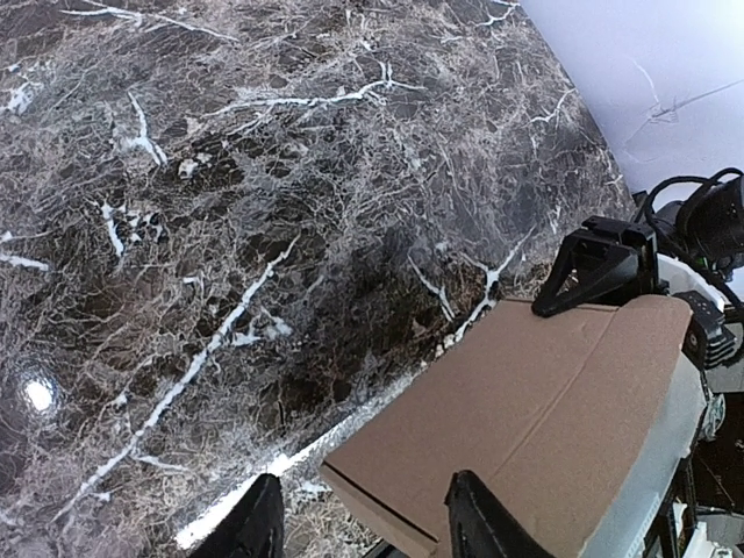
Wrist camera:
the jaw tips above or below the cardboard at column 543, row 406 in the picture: below
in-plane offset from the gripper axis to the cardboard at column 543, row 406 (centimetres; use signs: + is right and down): 8.4, 3.8
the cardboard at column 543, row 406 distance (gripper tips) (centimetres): 11.6
